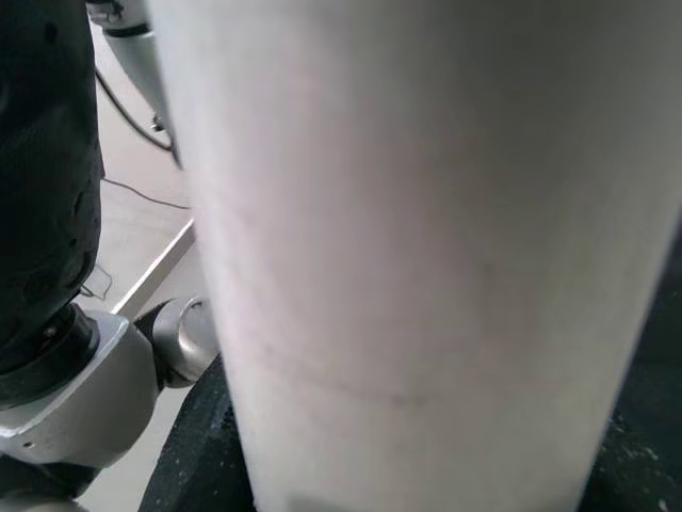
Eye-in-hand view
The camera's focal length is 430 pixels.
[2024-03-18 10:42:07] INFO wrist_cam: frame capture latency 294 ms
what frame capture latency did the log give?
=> the log gave a frame capture latency of 294 ms.
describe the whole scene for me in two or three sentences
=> a pale, out-of-focus object that narrows toward the bottom takes up most of the frame, right up close to the camera. on the left there are black and grey robot parts, with thin dark cables against a light background. dark speckled surfaces show near the bottom on both sides of the pale object.
please estimate depth for the spot at pixel (299, 173)
Report lengths in centimeters.
=> The spot at pixel (299, 173) sits about 4.6 centimetres away.
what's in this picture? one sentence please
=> a big, blurry pale cylinder-like object fills most of the view, with black and grey robot parts and some thin cables off to the left.
Estimate the camera's range to the spot at pixel (226, 466). Report lengths in centimeters.
=> It's about 6.3 centimetres away.
How long would a straight line from the spot at pixel (443, 28) to the point near (427, 246) be (centimeters)?
=> approx 2.1 centimetres
Find the depth of the point near (427, 246). Report lengths in centimeters.
=> I'd say 4.6 centimetres.
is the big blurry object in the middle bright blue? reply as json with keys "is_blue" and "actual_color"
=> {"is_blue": false, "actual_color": "pale greyish white"}
